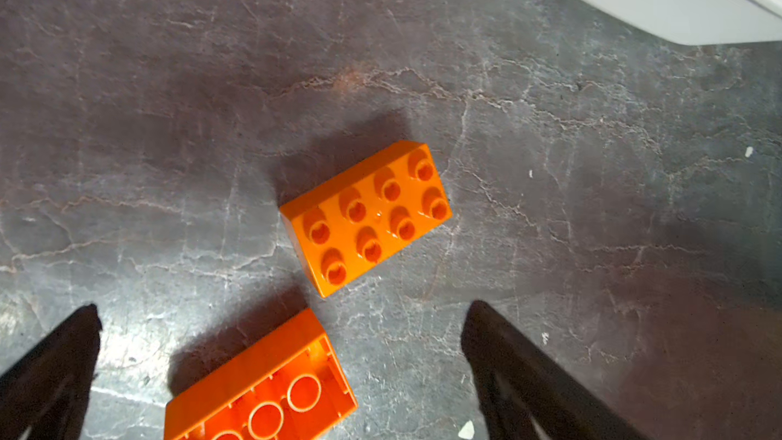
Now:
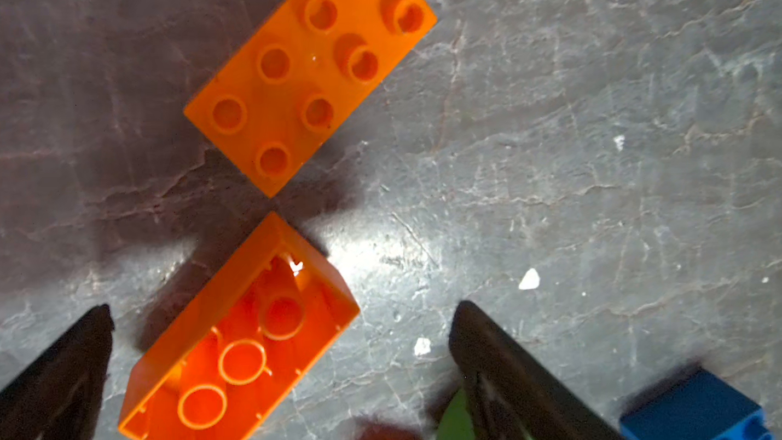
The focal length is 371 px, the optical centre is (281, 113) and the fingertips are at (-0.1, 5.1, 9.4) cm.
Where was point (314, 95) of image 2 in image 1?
[373, 239]
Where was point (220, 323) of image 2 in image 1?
[258, 384]
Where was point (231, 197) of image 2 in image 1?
[281, 286]
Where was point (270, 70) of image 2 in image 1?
[353, 215]
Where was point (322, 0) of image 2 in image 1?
[393, 182]
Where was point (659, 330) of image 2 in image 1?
out of view
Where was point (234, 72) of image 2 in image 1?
[331, 207]
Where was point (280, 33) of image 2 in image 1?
[364, 193]
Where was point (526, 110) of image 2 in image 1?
[488, 291]
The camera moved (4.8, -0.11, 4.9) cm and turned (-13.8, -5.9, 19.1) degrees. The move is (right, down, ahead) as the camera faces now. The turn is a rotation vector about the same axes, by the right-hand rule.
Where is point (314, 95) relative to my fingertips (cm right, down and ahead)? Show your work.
Match in image 1: (373, 239)
Lens distortion: small
Corrected for the turn = (373, 239) rotated by (13.8, 5.9, -19.1) degrees = (431, 107)
Shift in x = 431 - 314 = 117 px
Pixels from centre = 431 - 281 = 150 px
Depth = (focal length * move right - pixels from centre * move ahead) / shift = (371 * 4.8 - 150 * 4.9) / 117 = (1780.8 - 735) / 117 = 1045.8 / 117 = 8.9 cm
Right of the camera = (x - centre x) * depth / focal length = (314 - 281) * 8.9 / 371 = 0.8 cm
Down from the camera = (y - centre y) * depth / focal length = (95 - 113) * 8.9 / 371 = -0.4 cm
From the fingertips = (right, down, depth) - fingertips = (0.8, -0.4, 8.9) - (-0.1, 5.1, 9.4) = (0.9, -5.5, -0.5) cm
Between the fingers? no
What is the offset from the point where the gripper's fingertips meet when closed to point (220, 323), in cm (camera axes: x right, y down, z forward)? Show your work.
Match in image 1: (258, 384)
Lens distortion: small
Corrected for the turn = (258, 384) rotated by (13.8, 5.9, -19.1) degrees = (362, 256)
Shift in x = 362 - 220 = 142 px
Pixels from centre = 362 - 281 = 81 px
Depth = (focal length * move right - pixels from centre * move ahead) / shift = (371 * 4.8 - 81 * 4.9) / 142 = (1780.8 - 396.9) / 142 = 1383.9 / 142 = 9.7 cm
Right of the camera ~ -1.6 cm
Down from the camera ~ 5.2 cm
From the fingertips = (right, down, depth) - fingertips = (-1.6, 5.2, 9.7) - (-0.1, 5.1, 9.4) = (-1.5, 0.1, 0.3) cm
Between the fingers? yes
